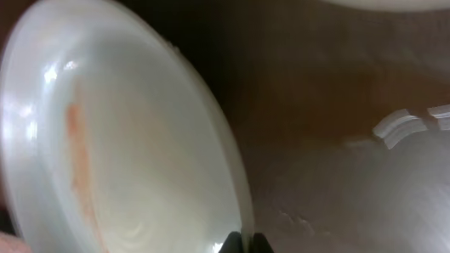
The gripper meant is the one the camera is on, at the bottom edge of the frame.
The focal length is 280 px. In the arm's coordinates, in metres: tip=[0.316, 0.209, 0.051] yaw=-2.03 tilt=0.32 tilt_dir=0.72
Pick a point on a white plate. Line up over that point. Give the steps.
White plate: pixel (126, 185)
Where the gripper would land: (277, 181)
Error right in the image ~ -0.093 m
Error up in the image ~ -0.013 m
Image right, in the arm's axes = (cos(yaw), sin(yaw)) = (cos(-2.03), sin(-2.03)) = (-0.443, -0.896)
Image up, in the arm's axes = (-sin(yaw), cos(yaw)) = (0.896, -0.443)
Move = error right * image right + error up * image up = -0.093 * (-0.443, -0.896) + (-0.013) * (0.896, -0.443) = (0.030, 0.089) m
Goal = tip + move = (0.316, 0.209) + (0.030, 0.089) = (0.346, 0.298) m
Distance to move = sqrt(0.030**2 + 0.089**2) = 0.094 m
Already lined up (within 0.02 m)? 0.094 >= 0.02, so no
